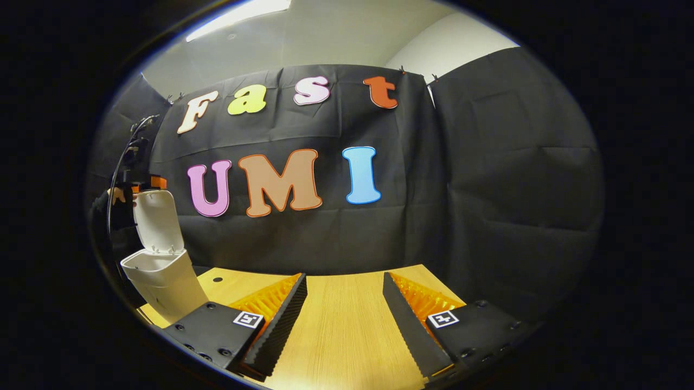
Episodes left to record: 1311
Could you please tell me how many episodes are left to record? There are 1311 episodes left to record.
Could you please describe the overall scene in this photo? A wide-angle view shows a light wooden surface with two gripper fingers reaching over it from the bottom of the frame. Behind it hangs a black cloth decorated with colorful letters spelling "Fast UMI". On the left stands a white container with its lid raised.
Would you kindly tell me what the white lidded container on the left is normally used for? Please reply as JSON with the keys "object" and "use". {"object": "white lidded container", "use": "holding things such as rubbish, with a lid to cover them"}
Distance from the spot at 217,123 to the point near 347,325, in m? The straight-line distance between the point near 347,325 and the spot at 217,123 is 1.190 meters.
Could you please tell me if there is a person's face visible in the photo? No, there isn't.
